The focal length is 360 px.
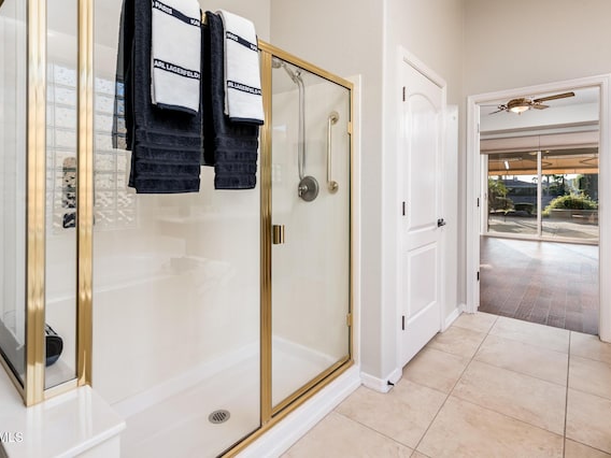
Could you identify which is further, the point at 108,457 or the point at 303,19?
the point at 303,19

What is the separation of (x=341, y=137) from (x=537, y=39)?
216 centimetres

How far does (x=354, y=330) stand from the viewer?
7.24ft

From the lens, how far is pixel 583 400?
2047 millimetres

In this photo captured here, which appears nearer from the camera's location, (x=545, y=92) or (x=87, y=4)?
(x=87, y=4)

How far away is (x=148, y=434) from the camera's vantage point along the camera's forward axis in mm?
1656

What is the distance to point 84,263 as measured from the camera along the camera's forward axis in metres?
0.94

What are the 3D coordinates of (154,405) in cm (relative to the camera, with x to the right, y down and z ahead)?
(-81, 94, 186)

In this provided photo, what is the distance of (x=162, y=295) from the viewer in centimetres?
195

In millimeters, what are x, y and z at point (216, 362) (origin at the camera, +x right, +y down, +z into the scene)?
(-544, 819, 2156)

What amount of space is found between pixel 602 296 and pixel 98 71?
3618 millimetres

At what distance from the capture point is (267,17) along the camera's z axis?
2.53 meters

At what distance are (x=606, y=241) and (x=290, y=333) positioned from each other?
251 cm

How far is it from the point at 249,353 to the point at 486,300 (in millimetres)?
3007

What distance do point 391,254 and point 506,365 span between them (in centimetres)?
117

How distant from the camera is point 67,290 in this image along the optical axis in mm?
948

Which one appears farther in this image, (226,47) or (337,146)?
(337,146)

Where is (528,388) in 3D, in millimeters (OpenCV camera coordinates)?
(1318, 947, 2171)

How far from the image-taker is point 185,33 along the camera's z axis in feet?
3.73

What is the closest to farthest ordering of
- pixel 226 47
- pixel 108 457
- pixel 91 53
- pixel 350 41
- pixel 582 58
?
pixel 108 457 < pixel 91 53 < pixel 226 47 < pixel 350 41 < pixel 582 58

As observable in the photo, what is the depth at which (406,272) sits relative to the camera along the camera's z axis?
2347 millimetres

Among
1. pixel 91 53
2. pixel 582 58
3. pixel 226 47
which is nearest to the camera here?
pixel 91 53

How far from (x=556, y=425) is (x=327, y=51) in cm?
240
